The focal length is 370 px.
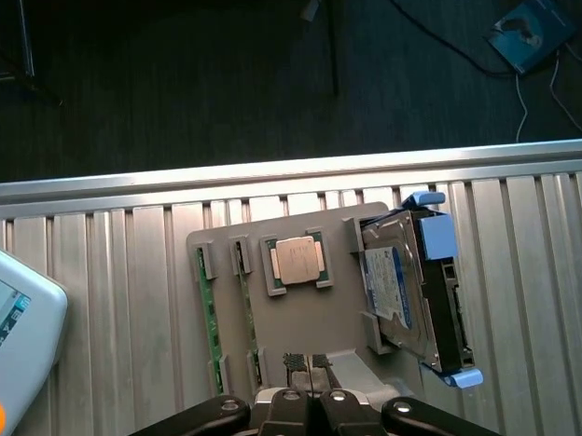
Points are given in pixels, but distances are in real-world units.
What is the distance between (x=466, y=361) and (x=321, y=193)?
218mm

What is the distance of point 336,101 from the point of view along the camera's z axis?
51.46 inches

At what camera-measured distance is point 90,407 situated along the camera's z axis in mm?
350

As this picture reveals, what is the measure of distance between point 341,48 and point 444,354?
132.5 centimetres

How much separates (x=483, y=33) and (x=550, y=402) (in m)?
1.440

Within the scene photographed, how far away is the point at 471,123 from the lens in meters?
1.333

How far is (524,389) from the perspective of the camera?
37.5 centimetres

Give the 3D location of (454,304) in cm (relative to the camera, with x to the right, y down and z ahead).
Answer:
(10.0, 5.3, 22.4)

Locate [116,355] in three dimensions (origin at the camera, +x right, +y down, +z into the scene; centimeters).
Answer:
(-17.3, 13.6, 35.8)

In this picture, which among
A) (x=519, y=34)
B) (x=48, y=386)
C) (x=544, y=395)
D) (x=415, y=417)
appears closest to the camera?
(x=415, y=417)

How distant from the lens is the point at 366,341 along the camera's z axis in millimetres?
364

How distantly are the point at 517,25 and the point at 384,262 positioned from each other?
5.198 feet

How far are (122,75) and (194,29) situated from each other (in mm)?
305

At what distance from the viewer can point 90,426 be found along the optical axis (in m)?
0.348

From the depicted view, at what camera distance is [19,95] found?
1.244 metres

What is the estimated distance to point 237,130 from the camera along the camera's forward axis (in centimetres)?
126.6

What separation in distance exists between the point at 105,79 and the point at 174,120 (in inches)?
11.28

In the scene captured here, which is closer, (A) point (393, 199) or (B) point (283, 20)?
(A) point (393, 199)

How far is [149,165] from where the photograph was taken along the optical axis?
1228 millimetres

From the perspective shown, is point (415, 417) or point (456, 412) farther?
point (456, 412)

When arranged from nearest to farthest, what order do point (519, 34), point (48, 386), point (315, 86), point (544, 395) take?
point (48, 386) → point (544, 395) → point (315, 86) → point (519, 34)

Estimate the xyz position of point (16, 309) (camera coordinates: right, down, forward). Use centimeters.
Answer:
(-24.6, 8.2, 32.3)
